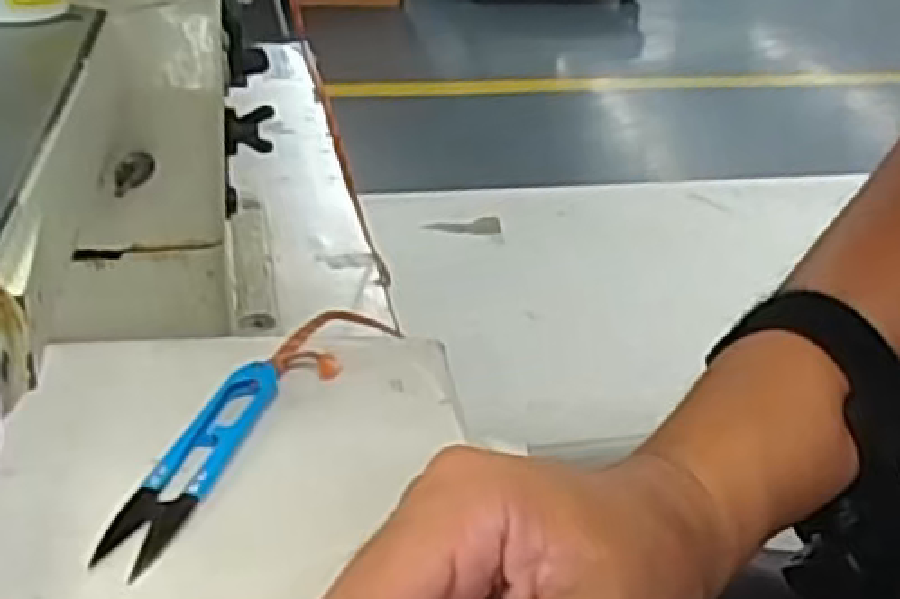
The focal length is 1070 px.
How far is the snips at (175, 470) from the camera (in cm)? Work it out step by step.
Opposite edges: (266, 360), (97, 566)
Real size ≈ 9.1 cm
Apparent size = √((266 − 97)² + (566 − 360)²) = 266 px
Depth = focal length × real size / apparent size = 1070 × 9.1 / 266 = 36.6 cm
